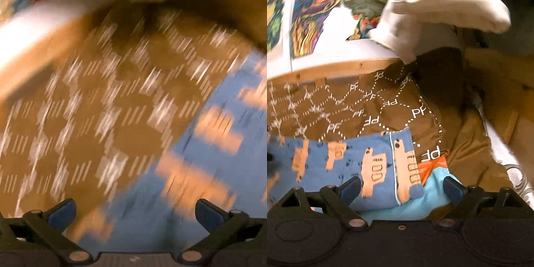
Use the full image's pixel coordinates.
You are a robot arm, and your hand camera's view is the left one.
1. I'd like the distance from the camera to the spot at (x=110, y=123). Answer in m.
0.259 metres
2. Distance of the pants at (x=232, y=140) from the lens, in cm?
21.9 centimetres
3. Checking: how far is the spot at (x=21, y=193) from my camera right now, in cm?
23.6 centimetres
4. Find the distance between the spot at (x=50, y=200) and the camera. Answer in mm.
227 millimetres
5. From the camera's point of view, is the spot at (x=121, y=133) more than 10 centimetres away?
yes
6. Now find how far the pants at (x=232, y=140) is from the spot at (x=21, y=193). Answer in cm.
29.9 centimetres
